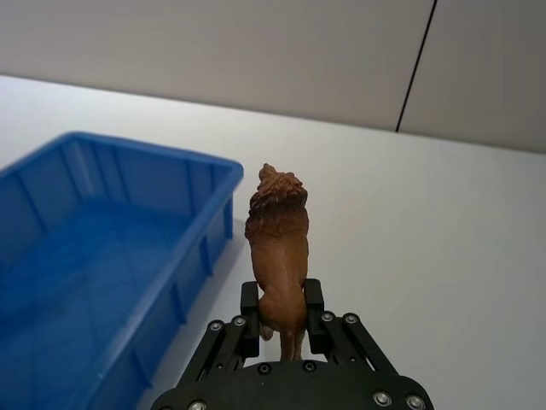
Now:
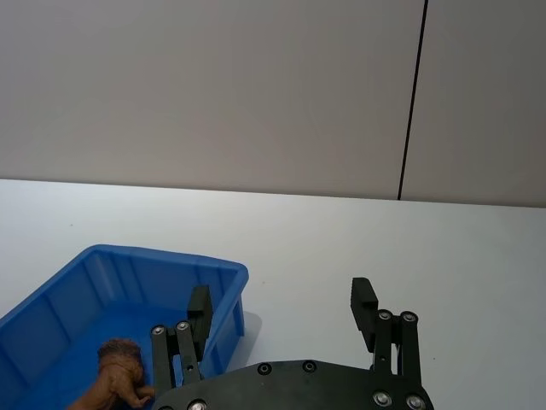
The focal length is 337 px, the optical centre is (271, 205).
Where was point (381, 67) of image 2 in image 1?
out of view
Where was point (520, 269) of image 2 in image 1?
[510, 204]
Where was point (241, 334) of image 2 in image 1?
[230, 236]
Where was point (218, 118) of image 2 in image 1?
[215, 19]
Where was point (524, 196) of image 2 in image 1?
[521, 139]
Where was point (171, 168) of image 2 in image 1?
[158, 75]
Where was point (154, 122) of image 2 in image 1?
[142, 17]
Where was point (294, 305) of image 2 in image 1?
hidden
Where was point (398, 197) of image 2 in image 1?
[397, 129]
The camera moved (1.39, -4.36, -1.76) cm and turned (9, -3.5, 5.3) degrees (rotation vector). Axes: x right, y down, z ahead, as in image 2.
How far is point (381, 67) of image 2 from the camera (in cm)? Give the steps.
Match in image 1: out of view, so can't triangulate
Depth ~ 45.7 cm
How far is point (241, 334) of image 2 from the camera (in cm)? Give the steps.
Match in image 1: (230, 236)
Lens distortion: small
With the camera's turn undone = (230, 236) rotated by (-9, 3.5, -5.3) degrees = (256, 293)
Parallax in y = 293 - 334 = -41 px
Pixels from centre = 293 - 205 = 88 px
Depth = (focal length * move down - pixels from centre * move ahead) / parallax = (337 * (-4.36) - 88 * (-1.76)) / (-41) = (-1469.32 - (-154.88)) / (-41) = -1314.44 / (-41) = 32.1 cm
